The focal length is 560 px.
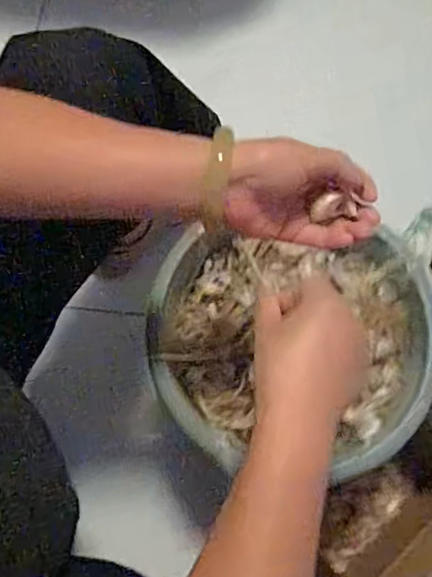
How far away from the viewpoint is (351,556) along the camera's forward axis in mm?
723

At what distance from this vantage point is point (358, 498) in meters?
0.757

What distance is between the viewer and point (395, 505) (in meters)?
0.732

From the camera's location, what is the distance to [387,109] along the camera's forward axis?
47.22 inches

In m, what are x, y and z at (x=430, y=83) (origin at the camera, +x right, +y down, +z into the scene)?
(0.443, -0.434, 1.141)

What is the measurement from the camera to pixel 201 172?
1.174ft

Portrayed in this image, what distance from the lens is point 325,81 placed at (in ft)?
3.901

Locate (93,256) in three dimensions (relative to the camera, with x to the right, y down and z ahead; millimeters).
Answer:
(-115, -35, 524)

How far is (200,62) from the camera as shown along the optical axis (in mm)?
1152

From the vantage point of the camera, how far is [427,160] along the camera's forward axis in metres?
1.212

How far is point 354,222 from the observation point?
1.287 feet

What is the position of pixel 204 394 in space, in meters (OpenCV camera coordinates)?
(-0.012, 0.100, 0.577)
